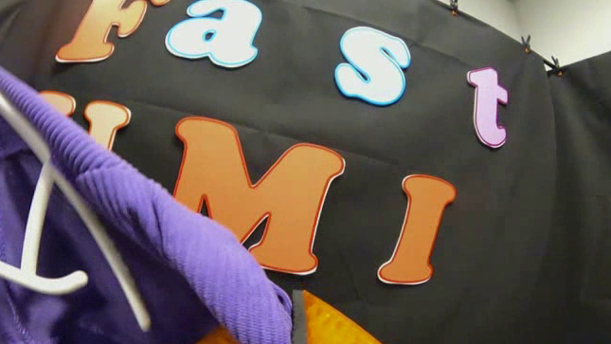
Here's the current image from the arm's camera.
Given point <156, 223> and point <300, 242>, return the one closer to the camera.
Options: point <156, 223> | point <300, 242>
point <156, 223>

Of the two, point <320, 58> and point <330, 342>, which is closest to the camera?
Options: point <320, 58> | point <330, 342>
point <330, 342>

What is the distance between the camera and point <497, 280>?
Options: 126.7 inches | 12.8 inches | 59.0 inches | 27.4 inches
27.4 inches

